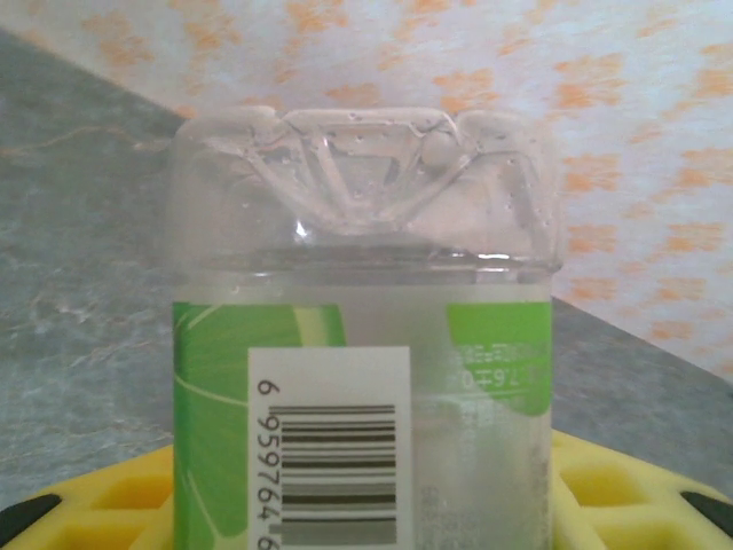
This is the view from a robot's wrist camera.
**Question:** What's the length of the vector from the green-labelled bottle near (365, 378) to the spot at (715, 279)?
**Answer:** Around 23.3 inches.

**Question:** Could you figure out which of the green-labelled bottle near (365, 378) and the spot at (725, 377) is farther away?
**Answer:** The spot at (725, 377), it's more distant.

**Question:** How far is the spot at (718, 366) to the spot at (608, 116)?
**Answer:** approx 19.1 inches

